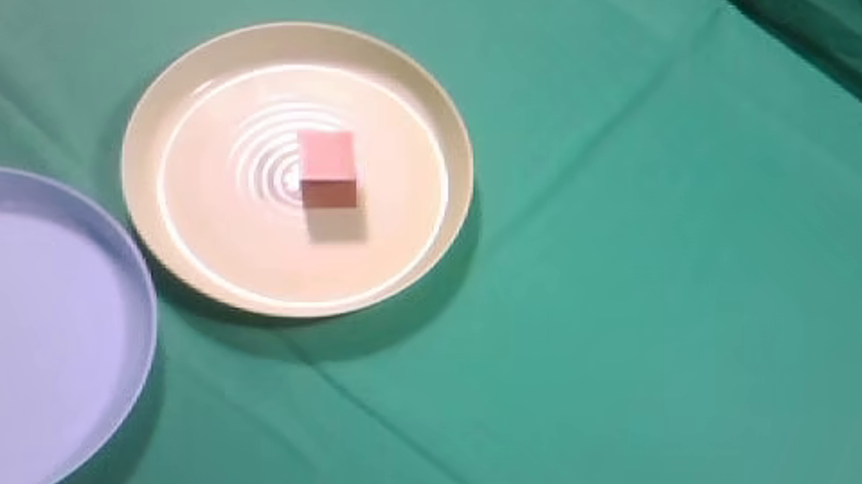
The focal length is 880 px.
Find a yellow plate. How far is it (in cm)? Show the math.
Pixel: (211, 186)
Edge pixels: (121, 170), (472, 170)
Apparent size = 472 − 121 = 351 px
True size ≈ 18.7 cm
Distance = focal length × true size ÷ apparent size = 880 × 18.7 ÷ 351 = 46.9 cm
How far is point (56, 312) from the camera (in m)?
0.450
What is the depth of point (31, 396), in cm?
43.4
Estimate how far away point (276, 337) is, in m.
0.471
